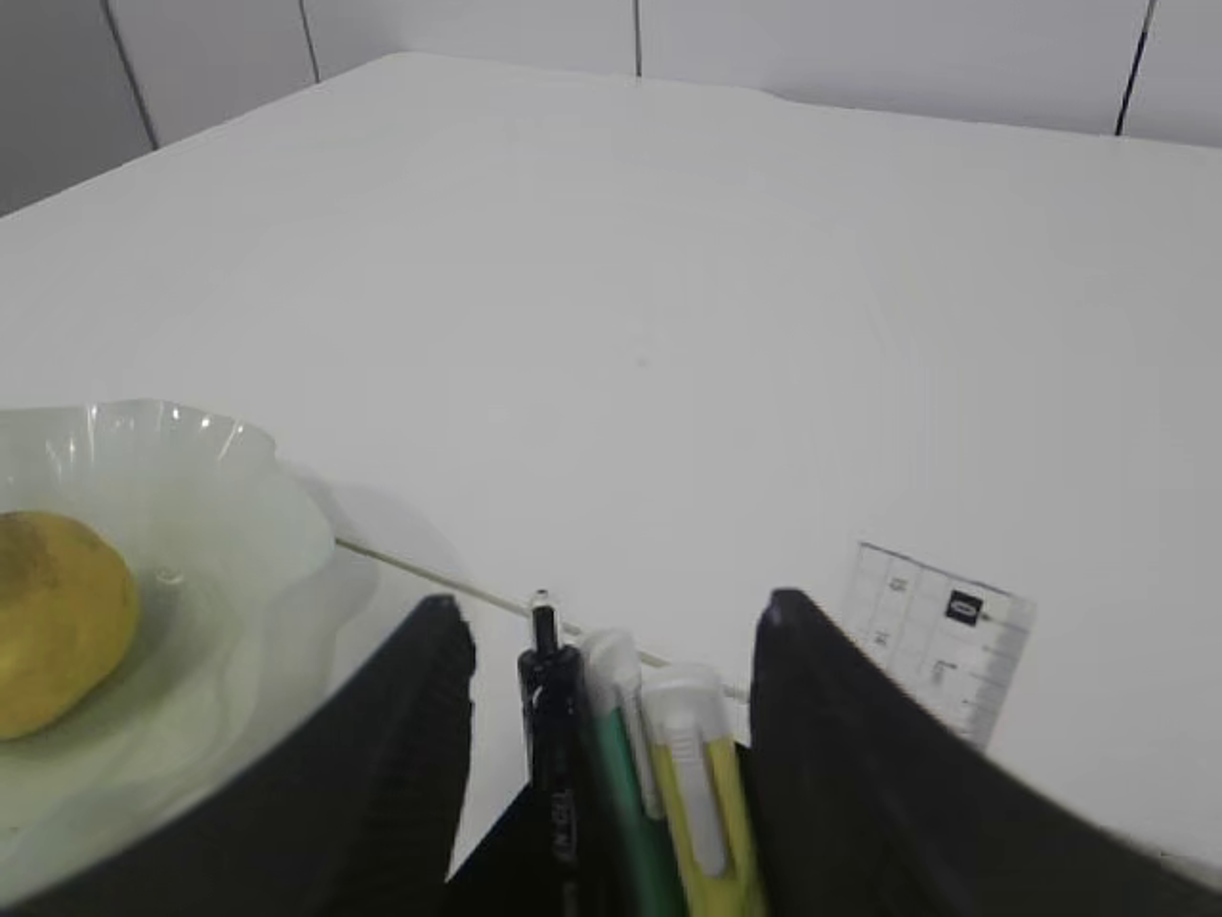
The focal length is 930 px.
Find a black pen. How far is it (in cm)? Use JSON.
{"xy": [554, 725], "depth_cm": 16.7}
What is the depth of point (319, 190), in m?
0.71
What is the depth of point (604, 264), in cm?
58.1
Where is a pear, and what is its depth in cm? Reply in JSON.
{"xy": [60, 619], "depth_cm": 29.6}
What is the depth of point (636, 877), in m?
0.18
